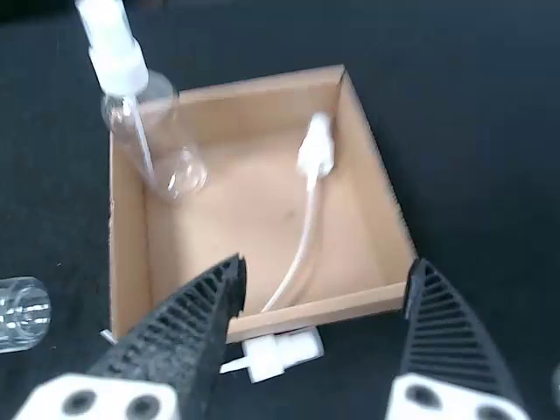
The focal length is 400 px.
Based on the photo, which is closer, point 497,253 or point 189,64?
point 497,253

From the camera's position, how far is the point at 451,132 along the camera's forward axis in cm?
28.2

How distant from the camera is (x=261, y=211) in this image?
26.5 centimetres

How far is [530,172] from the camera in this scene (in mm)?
266

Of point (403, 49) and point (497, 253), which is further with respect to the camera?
point (403, 49)

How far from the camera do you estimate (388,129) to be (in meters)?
0.286

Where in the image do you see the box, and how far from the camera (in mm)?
[122, 254], 217 mm

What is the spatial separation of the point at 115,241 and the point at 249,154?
0.365ft

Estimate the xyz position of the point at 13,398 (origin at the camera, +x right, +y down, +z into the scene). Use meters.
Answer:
(-0.156, 0.115, 0.234)

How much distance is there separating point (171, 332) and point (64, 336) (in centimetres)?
19.1

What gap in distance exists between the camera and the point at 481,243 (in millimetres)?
251

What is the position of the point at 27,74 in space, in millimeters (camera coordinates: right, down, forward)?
(-202, -106, 325)

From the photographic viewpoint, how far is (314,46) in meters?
0.319

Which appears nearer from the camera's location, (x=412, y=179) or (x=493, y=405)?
(x=493, y=405)

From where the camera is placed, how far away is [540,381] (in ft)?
0.725

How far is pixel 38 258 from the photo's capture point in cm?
26.6

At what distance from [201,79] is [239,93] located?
0.205 feet

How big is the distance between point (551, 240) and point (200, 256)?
0.727 feet
